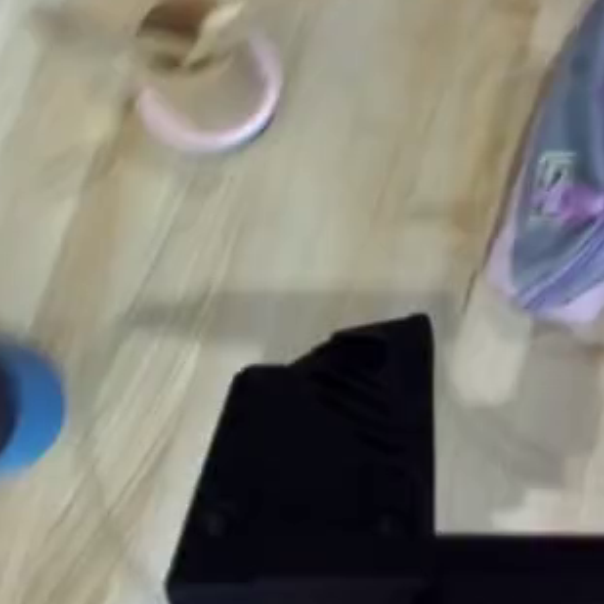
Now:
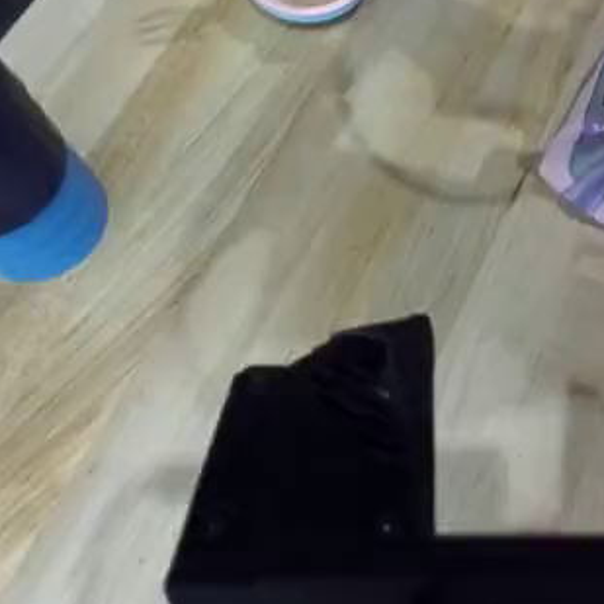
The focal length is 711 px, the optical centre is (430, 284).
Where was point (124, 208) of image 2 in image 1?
[80, 391]
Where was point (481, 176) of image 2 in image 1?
[433, 286]
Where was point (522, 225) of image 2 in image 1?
[478, 331]
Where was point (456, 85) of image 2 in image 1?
[389, 187]
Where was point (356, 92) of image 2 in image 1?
[290, 212]
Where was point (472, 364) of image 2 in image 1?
[449, 484]
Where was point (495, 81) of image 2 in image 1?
[429, 176]
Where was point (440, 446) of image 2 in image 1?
hidden
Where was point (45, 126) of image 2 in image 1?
out of view
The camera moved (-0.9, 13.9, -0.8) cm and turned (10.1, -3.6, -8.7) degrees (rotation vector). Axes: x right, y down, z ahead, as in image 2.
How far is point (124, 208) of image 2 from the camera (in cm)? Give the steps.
In image 1: (80, 391)
Lens distortion: small
Corrected for the turn = (80, 391) rotated by (-10.1, 3.6, 8.7) degrees = (101, 466)
Parallax in y = 466 - 208 = 258 px
Pixels from centre = 466 - 284 = 182 px
Depth = (focal length · move down - pixels from centre · move ahead) / parallax = (711 · 13.9 - 182 · (-0.8)) / 258 = (9882.9 - (-145.6)) / 258 = 10028.5 / 258 = 38.9 cm
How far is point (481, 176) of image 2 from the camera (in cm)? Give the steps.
In image 1: (433, 286)
Lens distortion: small
Corrected for the turn = (433, 286) rotated by (-10.1, 3.6, 8.7) degrees = (468, 416)
Parallax in y = 416 - 176 = 240 px
Pixels from centre = 416 - 284 = 132 px
Depth = (focal length · move down - pixels from centre · move ahead) / parallax = (711 · 13.9 - 132 · (-0.8)) / 240 = (9882.9 - (-105.6)) / 240 = 9988.5 / 240 = 41.6 cm
